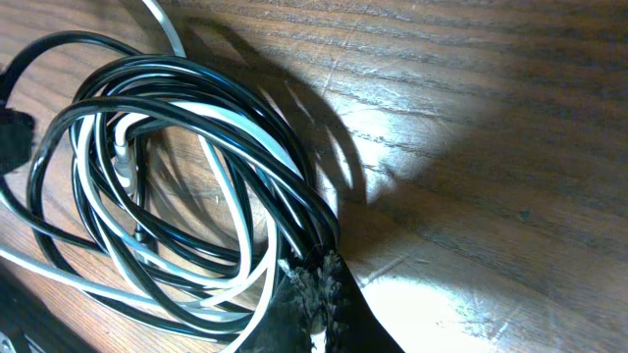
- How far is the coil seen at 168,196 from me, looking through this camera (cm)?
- ~12.6 cm
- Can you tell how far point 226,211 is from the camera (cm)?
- ~11.4 cm
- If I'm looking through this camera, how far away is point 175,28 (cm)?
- ~10.0 cm
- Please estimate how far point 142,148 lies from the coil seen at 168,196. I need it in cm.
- ~2.1 cm
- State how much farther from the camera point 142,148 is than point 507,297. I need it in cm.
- ~4.2 cm
